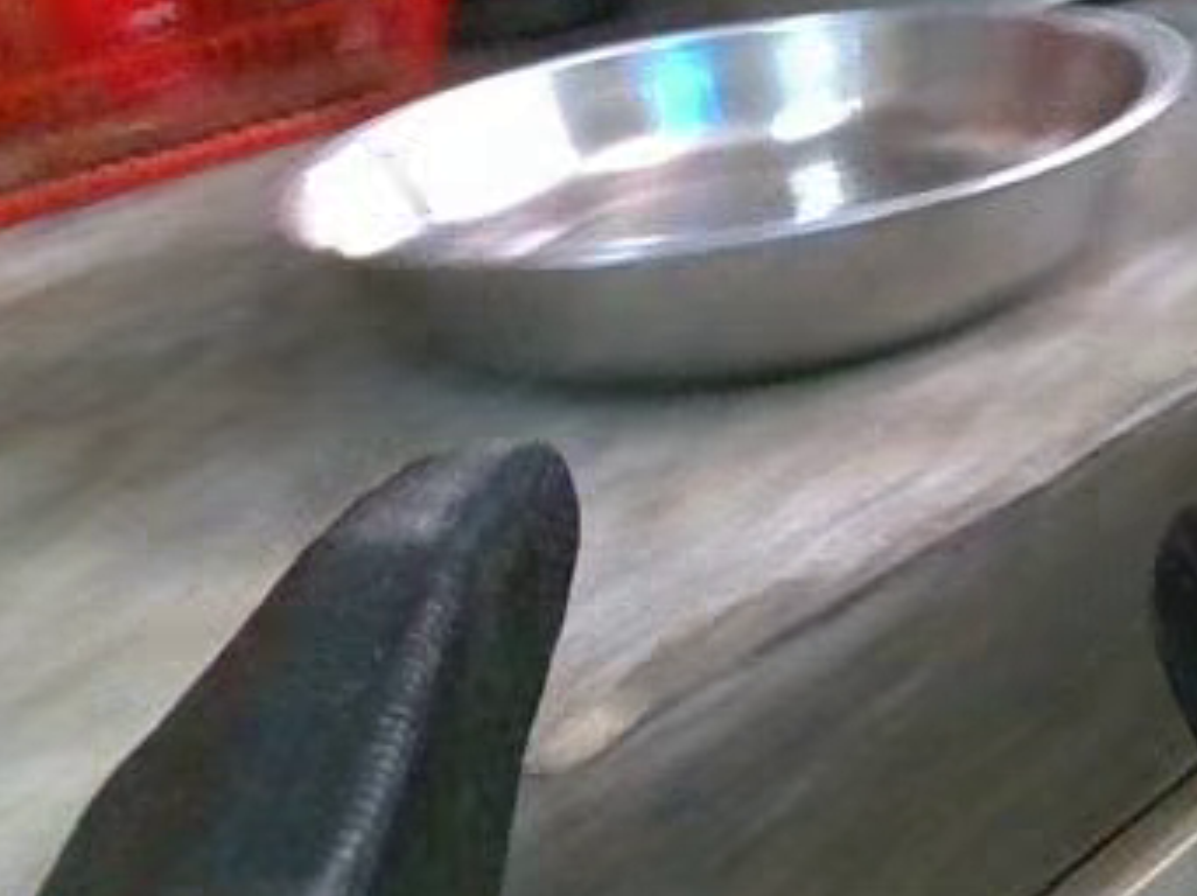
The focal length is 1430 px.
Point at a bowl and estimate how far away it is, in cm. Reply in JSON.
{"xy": [747, 173], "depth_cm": 33.7}
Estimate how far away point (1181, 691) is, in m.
0.103
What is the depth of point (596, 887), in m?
0.185
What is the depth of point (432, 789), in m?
0.066
